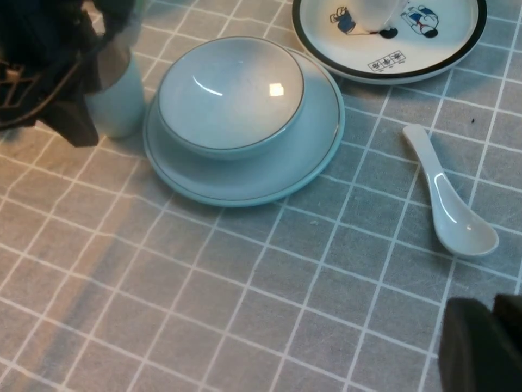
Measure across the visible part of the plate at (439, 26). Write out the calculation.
True size ≈ 16.6 cm
Edge pixels: (300, 42), (477, 42)
Size in pixels = 477 - 300 = 177 px
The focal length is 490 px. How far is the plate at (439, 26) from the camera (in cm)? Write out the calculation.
Distance from the camera = focal length · true size / size in pixels = 490 · 16.6 / 177 = 46.0 cm
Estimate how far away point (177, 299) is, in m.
0.387
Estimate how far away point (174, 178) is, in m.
0.421
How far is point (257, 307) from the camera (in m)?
0.379
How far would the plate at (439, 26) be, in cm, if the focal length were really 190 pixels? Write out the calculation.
Distance from the camera = focal length · true size / size in pixels = 190 · 16.6 / 177 = 17.8 cm
